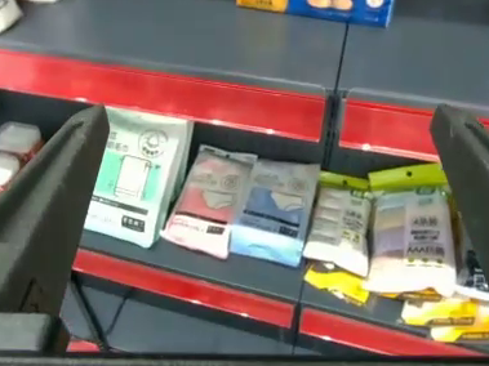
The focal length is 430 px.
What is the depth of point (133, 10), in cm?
45.7
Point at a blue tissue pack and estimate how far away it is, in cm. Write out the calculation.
Pixel: (269, 228)
Endpoints: (247, 203), (308, 217)
Span in pixels = √((308 - 247)² + (217 - 203)²) = 63 px
Real span ≈ 10.3 cm
Depth = focal length · real span / span in pixels = 430 · 10.3 / 63 = 70.3 cm
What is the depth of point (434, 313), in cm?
57.7
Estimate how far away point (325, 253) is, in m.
0.642
